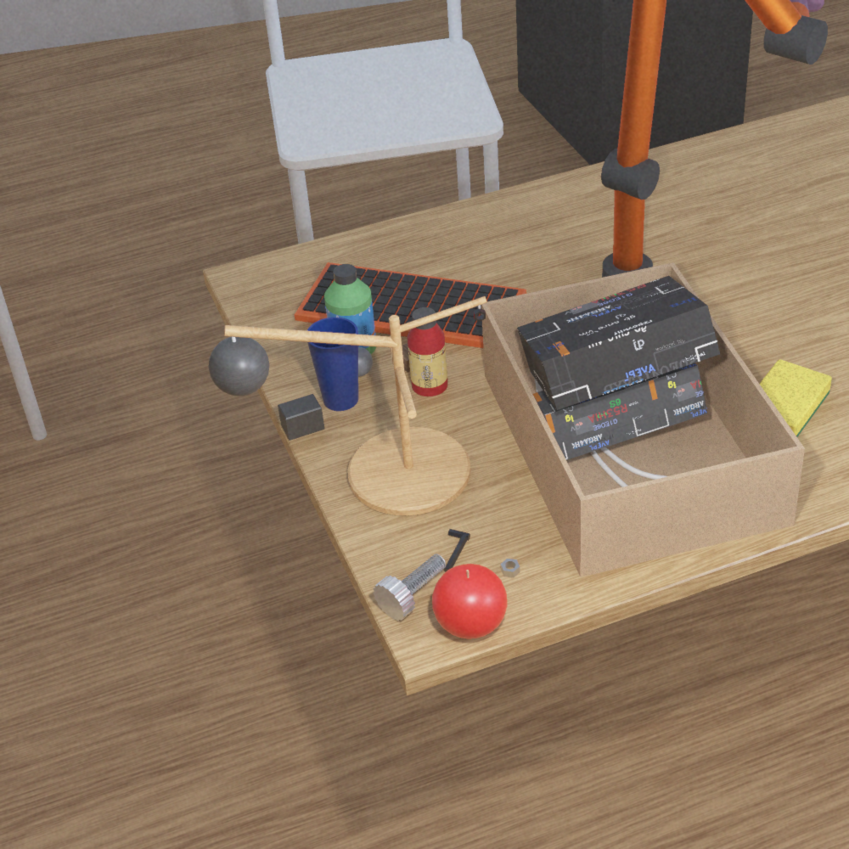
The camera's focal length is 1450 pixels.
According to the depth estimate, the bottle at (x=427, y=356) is 6.1 ft from the camera.
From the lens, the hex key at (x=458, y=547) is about 5.5 ft away.
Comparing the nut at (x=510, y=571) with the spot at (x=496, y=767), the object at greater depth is the spot at (x=496, y=767).
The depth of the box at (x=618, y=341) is 5.4 ft.
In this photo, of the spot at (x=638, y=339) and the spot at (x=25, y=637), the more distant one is the spot at (x=25, y=637).
